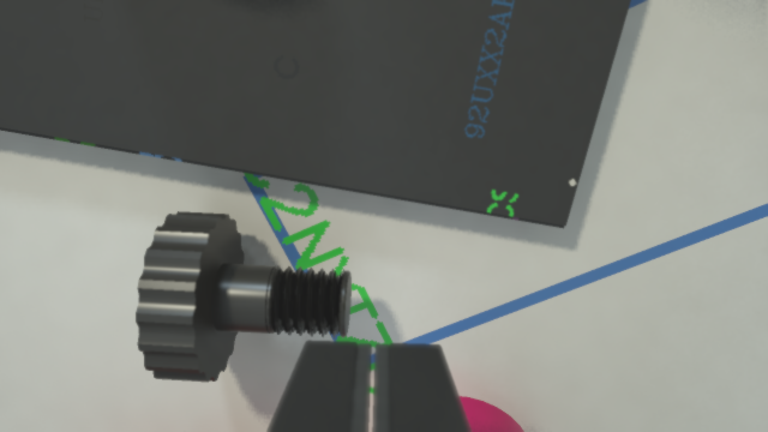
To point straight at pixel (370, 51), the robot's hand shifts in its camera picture up.
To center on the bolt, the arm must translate left.
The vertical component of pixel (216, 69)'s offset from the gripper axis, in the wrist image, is 4 centimetres up.
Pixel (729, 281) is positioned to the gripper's right.
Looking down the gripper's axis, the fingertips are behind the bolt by 4 centimetres.
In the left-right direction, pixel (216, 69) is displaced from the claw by 3 centimetres to the left.
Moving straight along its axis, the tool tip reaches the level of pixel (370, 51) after 5 centimetres.
